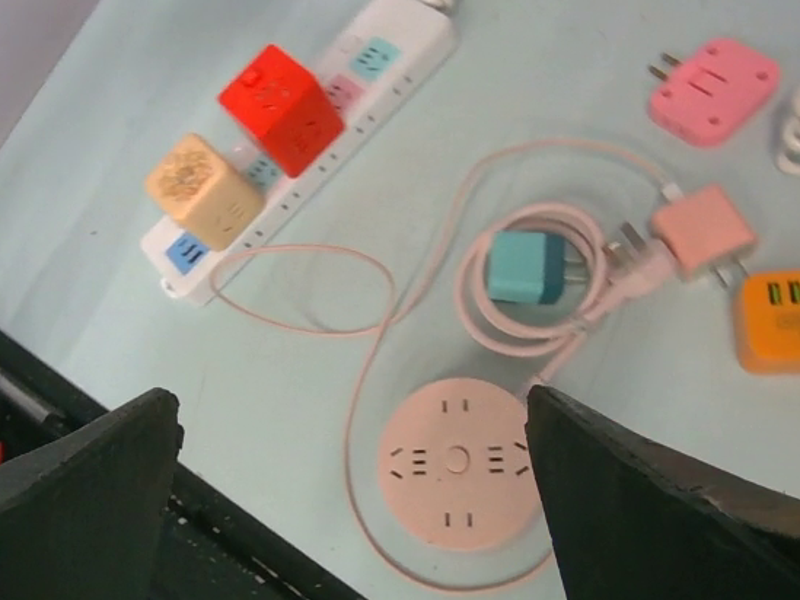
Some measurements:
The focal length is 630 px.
The location of the red socket cube at (x=277, y=101): how do I move the white power strip at (x=392, y=45) there, using the camera's left/right, up/down and forward/back?
(A) 0.083m to the left, then 0.062m up, then 0.052m back
(B) 0.083m to the right, then 0.062m up, then 0.052m back
(C) 0.083m to the right, then 0.062m down, then 0.052m back
(D) 0.083m to the left, then 0.062m down, then 0.052m back
-> D
To get to the white power strip at (x=392, y=45) in this view, which way must the yellow socket cube at (x=200, y=188) slide, left or right?
(A) right
(B) left
-> A
Is the yellow socket cube at (x=200, y=188) over 0.17m wide?
(A) Yes
(B) No
-> B
